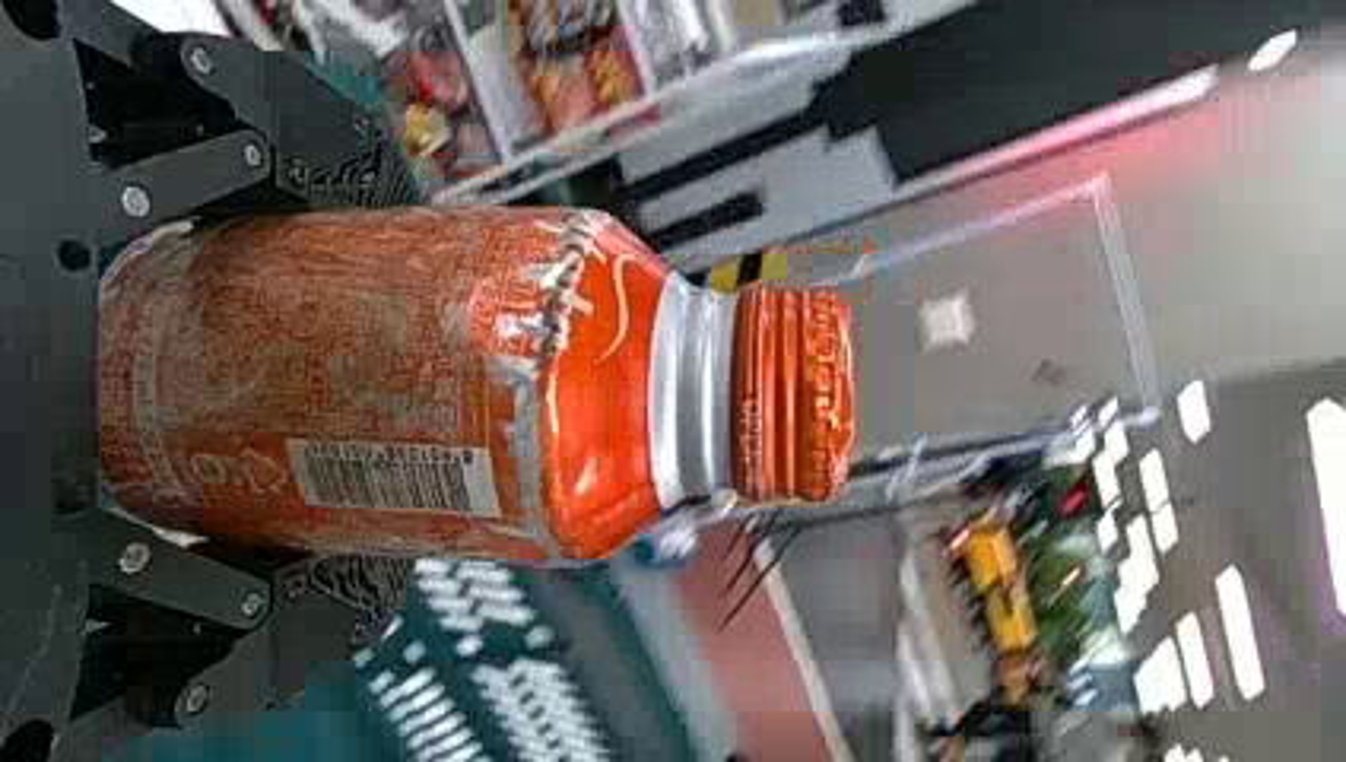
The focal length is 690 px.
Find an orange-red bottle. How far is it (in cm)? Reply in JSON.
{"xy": [414, 379], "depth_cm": 11.6}
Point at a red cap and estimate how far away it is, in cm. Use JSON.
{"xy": [792, 430], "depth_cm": 12.2}
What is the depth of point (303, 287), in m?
0.127
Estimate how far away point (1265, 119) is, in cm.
157.6
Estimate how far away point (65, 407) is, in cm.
8.4
